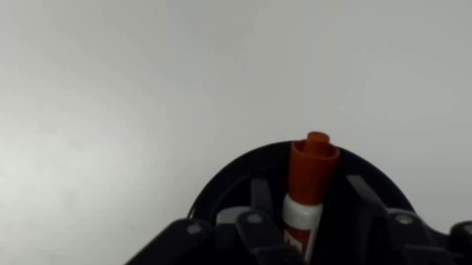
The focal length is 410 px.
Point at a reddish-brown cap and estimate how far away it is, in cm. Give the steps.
Position in the image: (313, 152)
Endpoints: (309, 204), (317, 131)
Apparent size = sqrt((317 - 309)**2 + (204 - 131)**2) = 73 px
Real size ~ 2.9 cm
Depth = focal length * real size / apparent size = 410 * 2.9 / 73 = 16.3 cm
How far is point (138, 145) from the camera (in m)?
0.259
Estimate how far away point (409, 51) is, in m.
0.312
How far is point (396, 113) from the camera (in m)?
0.292
